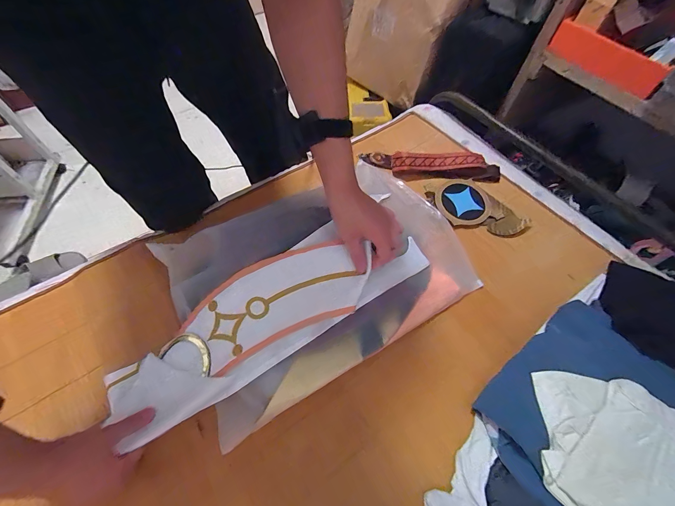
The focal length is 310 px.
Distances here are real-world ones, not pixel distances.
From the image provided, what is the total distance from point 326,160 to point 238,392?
1.096 feet

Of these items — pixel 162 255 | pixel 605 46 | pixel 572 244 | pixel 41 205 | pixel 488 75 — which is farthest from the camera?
pixel 41 205

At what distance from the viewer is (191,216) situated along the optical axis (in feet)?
2.162

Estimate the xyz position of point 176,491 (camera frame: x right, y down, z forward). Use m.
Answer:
(-0.204, 0.302, 0.386)

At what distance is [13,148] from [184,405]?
4.365ft

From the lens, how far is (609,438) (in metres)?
0.380

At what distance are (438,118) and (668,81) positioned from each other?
19.33 inches

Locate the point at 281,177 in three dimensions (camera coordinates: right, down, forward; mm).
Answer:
(-125, -169, 684)

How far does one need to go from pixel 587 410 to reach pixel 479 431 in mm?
136

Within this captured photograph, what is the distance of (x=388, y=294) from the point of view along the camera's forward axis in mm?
486

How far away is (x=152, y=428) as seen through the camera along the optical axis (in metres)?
0.382

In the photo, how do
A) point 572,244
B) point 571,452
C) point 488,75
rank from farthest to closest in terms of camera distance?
point 488,75 → point 572,244 → point 571,452

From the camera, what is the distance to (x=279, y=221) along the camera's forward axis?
0.512m

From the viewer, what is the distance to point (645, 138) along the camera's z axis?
776mm

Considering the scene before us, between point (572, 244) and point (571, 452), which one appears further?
point (572, 244)

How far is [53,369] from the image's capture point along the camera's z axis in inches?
18.23

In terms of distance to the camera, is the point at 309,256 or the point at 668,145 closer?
the point at 309,256

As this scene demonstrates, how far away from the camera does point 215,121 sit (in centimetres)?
66.6

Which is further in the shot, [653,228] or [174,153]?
[653,228]

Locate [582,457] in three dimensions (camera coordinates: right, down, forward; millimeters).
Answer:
(295, 247, 368)

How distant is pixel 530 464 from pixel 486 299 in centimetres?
24.8

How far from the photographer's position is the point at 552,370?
420 mm

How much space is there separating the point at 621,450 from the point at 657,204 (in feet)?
3.128
